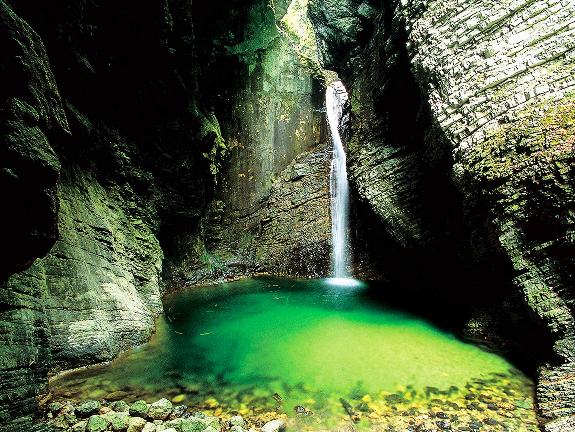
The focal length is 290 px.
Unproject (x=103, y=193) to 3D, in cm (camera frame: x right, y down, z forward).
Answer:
(-361, -44, 588)

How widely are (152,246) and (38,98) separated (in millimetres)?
5397

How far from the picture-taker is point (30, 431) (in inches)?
85.7

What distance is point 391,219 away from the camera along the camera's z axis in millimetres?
6983

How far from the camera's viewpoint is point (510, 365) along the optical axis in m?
3.68

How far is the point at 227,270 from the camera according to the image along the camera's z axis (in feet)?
36.2

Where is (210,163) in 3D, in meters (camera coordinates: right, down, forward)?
(-2.33, -1.56, 8.99)

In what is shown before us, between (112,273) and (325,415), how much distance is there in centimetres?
398

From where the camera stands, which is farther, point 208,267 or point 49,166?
point 208,267

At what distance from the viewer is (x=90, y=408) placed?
109 inches

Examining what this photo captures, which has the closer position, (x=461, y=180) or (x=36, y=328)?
(x=36, y=328)

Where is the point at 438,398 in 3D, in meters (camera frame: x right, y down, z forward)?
(1.68, 2.02, 3.09)

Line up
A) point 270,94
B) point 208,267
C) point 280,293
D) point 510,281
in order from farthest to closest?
1. point 270,94
2. point 208,267
3. point 280,293
4. point 510,281

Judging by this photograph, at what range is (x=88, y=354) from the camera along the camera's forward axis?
3.74 m

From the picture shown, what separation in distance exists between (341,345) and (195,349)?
2.42 meters

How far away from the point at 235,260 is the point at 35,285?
849 centimetres

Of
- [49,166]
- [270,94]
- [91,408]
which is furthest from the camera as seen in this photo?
[270,94]

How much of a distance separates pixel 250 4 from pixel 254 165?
5.99 metres

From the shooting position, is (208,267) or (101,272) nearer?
(101,272)

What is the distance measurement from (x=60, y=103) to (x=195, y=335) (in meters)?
4.46

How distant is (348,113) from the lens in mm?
11585

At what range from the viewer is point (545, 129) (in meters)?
3.57

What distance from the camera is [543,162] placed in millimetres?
3498
